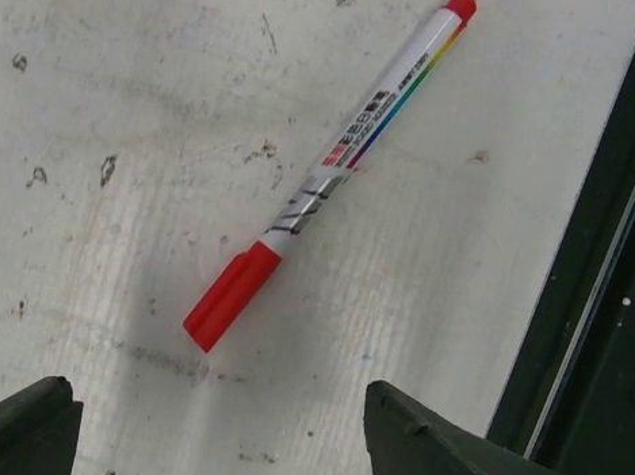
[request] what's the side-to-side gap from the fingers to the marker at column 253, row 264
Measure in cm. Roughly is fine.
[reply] Something like 1 cm to the right.
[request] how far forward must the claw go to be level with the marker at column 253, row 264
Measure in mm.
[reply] 57 mm more.
